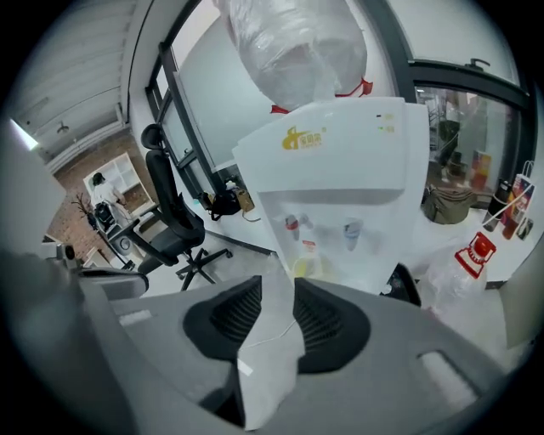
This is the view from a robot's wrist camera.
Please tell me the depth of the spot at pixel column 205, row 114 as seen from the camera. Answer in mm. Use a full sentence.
In this image, the depth of the spot at pixel column 205, row 114 is roughly 959 mm.
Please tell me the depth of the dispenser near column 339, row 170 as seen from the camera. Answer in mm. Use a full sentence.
In this image, the depth of the dispenser near column 339, row 170 is roughly 149 mm.
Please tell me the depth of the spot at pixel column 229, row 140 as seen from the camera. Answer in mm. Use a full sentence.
In this image, the depth of the spot at pixel column 229, row 140 is roughly 1024 mm.
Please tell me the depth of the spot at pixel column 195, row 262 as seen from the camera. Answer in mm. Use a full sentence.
In this image, the depth of the spot at pixel column 195, row 262 is roughly 1003 mm.
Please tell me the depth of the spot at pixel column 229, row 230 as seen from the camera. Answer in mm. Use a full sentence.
In this image, the depth of the spot at pixel column 229, row 230 is roughly 1257 mm.
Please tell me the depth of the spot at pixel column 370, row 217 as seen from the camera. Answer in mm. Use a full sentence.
In this image, the depth of the spot at pixel column 370, row 217 is roughly 193 mm.
